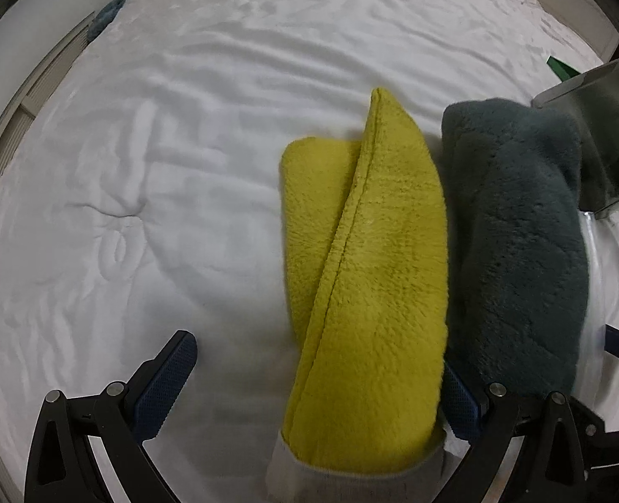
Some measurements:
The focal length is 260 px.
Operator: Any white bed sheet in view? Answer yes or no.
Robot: Yes
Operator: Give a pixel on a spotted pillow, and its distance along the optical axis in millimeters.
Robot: Not in view
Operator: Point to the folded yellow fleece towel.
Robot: <366, 270>
